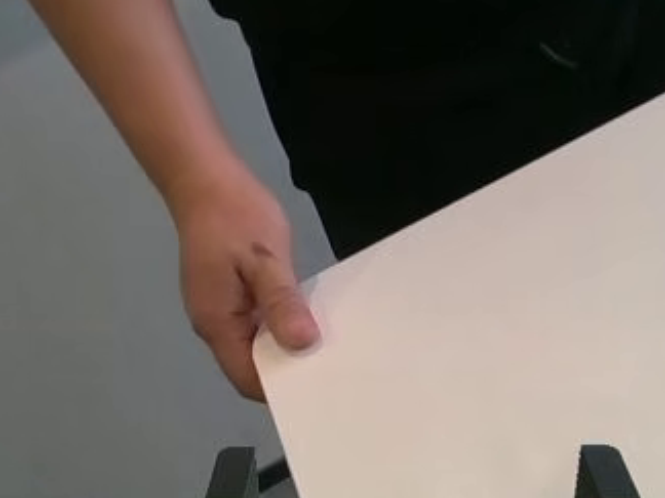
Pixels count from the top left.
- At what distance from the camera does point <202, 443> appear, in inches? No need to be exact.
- About 64 inches
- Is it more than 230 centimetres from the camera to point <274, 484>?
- No
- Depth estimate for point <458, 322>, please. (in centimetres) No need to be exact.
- About 37 centimetres
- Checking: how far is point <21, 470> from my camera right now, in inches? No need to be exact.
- About 61 inches
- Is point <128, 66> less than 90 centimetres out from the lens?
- Yes
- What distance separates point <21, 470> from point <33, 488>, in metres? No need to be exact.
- About 0.05 metres
